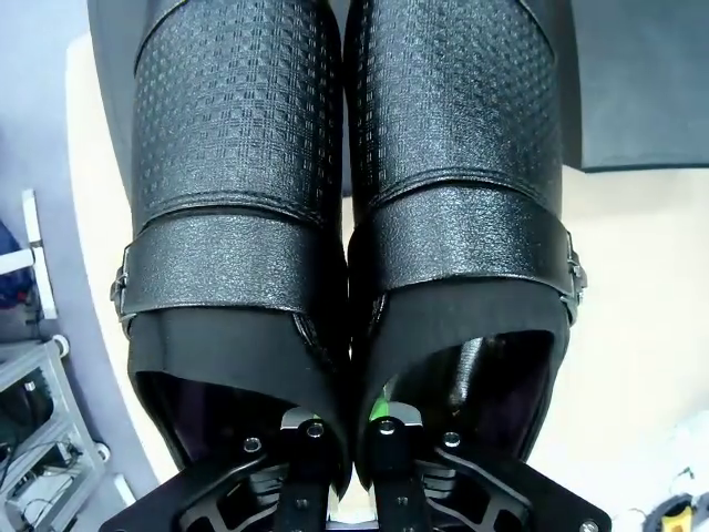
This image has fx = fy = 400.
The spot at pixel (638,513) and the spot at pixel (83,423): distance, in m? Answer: ~1.88m
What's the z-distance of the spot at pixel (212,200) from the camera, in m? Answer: ~0.10m
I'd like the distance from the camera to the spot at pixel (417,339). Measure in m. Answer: ~0.10m
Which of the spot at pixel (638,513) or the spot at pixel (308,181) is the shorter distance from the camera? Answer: the spot at pixel (308,181)
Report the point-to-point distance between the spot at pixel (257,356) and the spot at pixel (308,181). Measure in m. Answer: ~0.05m
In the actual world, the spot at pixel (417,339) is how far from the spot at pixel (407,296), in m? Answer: ~0.01m
